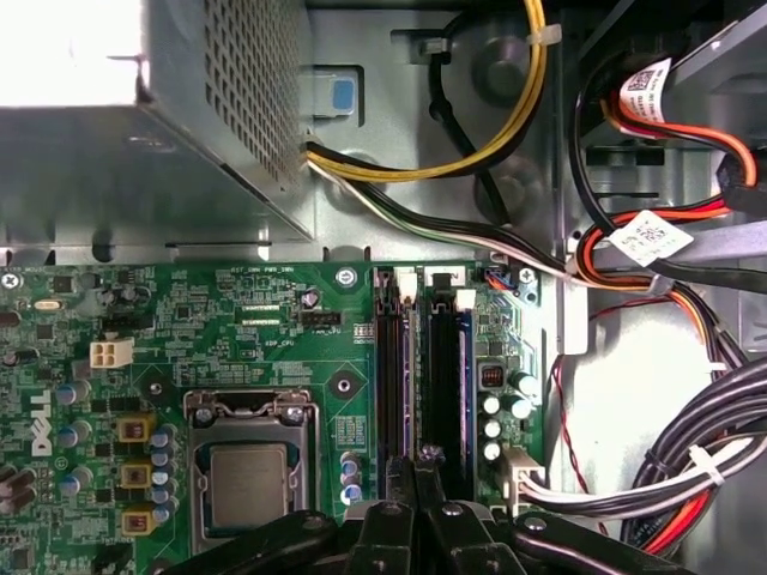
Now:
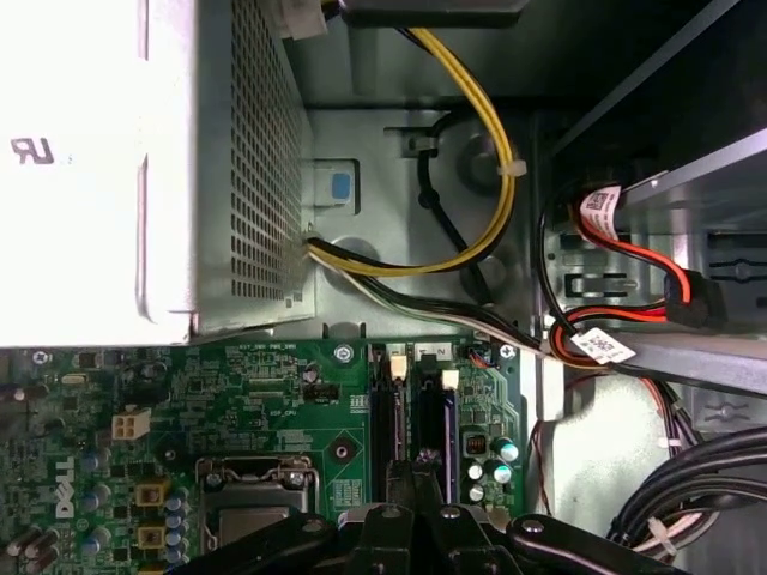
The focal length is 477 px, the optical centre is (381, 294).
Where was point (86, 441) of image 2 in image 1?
[63, 373]
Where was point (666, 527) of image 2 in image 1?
[710, 455]
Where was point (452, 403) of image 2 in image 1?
[468, 325]
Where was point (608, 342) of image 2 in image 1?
[659, 227]
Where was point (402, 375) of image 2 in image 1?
[411, 296]
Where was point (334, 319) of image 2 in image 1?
[336, 242]
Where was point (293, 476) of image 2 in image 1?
[290, 411]
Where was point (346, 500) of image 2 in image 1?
[350, 438]
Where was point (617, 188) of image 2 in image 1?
[667, 62]
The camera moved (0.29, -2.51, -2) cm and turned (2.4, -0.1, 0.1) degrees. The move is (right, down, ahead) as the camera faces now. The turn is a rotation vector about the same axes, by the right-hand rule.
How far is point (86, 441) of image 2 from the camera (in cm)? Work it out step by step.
Match in image 1: (63, 373)
Lens distortion: small
With the camera's turn undone = (63, 373) rotated by (-2.4, 0.1, -0.1) degrees = (62, 394)
Parallax in y = 394 - 441 = -47 px
Pixels from centre = 394 - 294 = 100 px
Depth = (focal length × move down - pixels from centre × move ahead) / parallax = (477 × (-2.51) - 100 × (-2)) / (-47) = (-1197.27 - (-200)) / (-47) = -997.27 / (-47) = 21.2 cm
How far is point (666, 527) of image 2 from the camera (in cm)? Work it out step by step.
Match in image 1: (710, 455)
Lens distortion: small
With the camera's turn undone = (710, 455) rotated by (-2.4, 0.1, -0.1) degrees = (717, 477)
Parallax in x = 717 - 666 = 51 px
Pixels from centre = 717 - 381 = 336 px
Depth = (focal length × move right - pixels from centre × move ahead) / parallax = (477 × 0.29 - 336 × (-2)) / 51 = (138.33 - (-672)) / 51 = 810.33 / 51 = 15.9 cm
